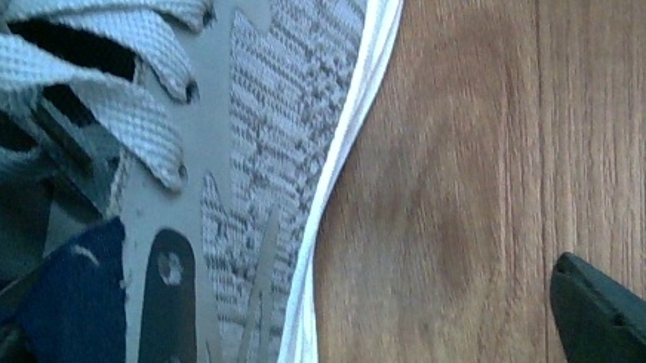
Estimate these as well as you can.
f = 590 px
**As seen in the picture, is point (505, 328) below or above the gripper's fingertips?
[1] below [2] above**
1

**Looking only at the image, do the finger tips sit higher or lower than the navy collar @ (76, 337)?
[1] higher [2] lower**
1

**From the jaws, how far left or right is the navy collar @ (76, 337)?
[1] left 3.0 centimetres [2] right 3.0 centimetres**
1

